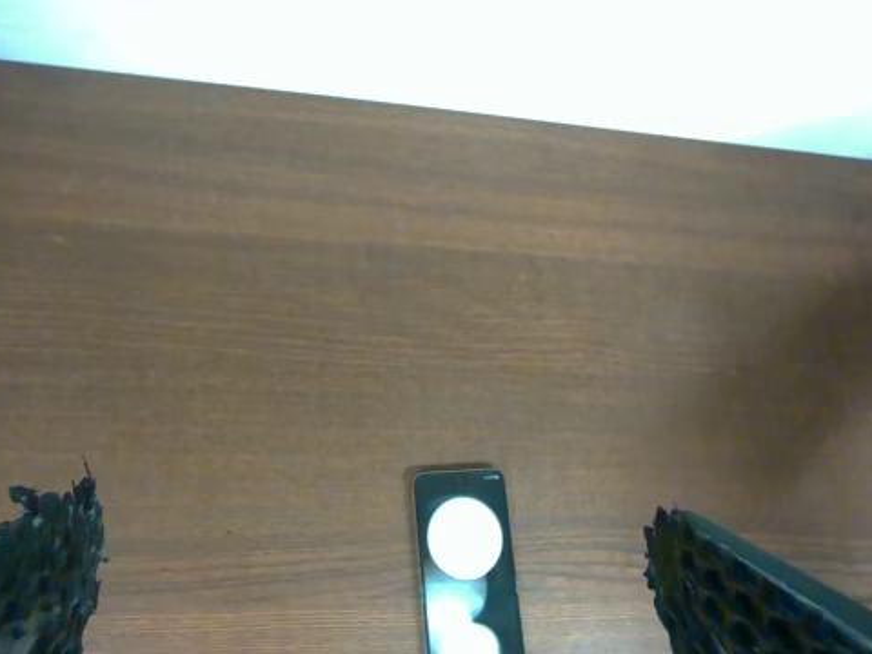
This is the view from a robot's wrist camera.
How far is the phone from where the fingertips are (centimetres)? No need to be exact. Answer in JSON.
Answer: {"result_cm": 36}
